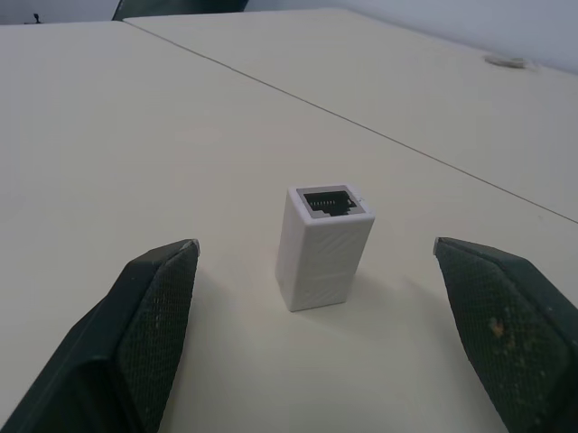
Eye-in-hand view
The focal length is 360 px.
Any idea how wide the white coupler is?
A. 2.4 cm
B. 3.6 cm
Answer:
A. 2.4 cm
